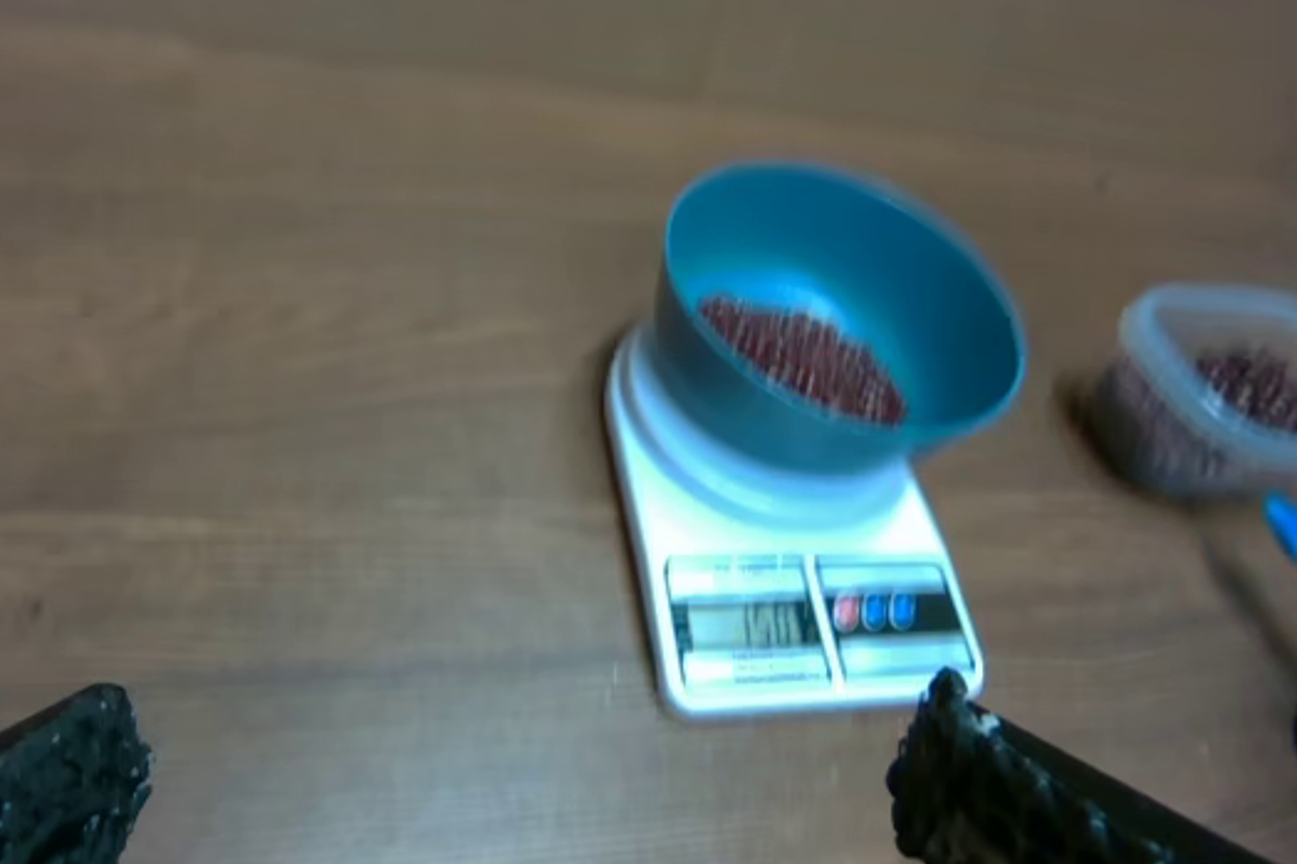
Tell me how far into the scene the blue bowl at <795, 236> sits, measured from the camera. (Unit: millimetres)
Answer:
About 426 millimetres.
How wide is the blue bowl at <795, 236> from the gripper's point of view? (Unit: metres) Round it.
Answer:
About 0.16 metres.
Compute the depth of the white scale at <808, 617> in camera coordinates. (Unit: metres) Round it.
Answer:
About 0.35 metres.
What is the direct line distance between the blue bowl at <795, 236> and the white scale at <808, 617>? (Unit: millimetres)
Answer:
About 202 millimetres.
